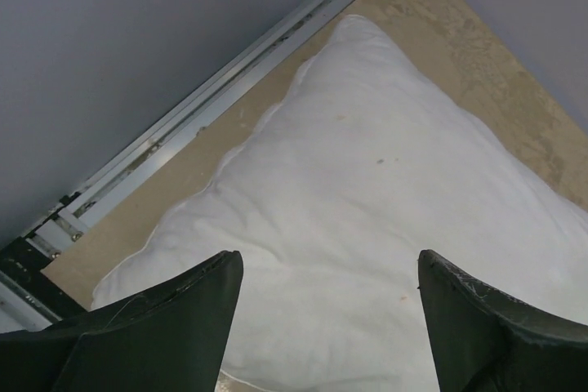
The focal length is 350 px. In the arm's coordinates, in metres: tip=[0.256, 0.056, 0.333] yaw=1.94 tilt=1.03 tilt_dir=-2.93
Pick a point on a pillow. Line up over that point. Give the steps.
Pillow: at (388, 188)
Going straight down, the gripper lands at: (293, 260)
Offset right in the image ~ 0.079 m
Offset up in the image ~ 0.062 m
Image right, in the arm's axes = (cos(yaw), sin(yaw)) = (cos(1.94), sin(1.94)) = (-0.361, 0.933)
Image up, in the arm's axes = (-sin(yaw), cos(yaw)) = (-0.933, -0.361)
Move = offset right * image right + offset up * image up = 0.079 * (-0.361, 0.933) + 0.062 * (-0.933, -0.361) = (-0.086, 0.051) m
Target = tip + move = (0.256, 0.056) + (-0.086, 0.051) = (0.170, 0.107) m
Length of the move = sqrt((-0.086)**2 + 0.051**2) = 0.100 m
Already lined up (within 0.02 m)? 0.100 >= 0.02, so no
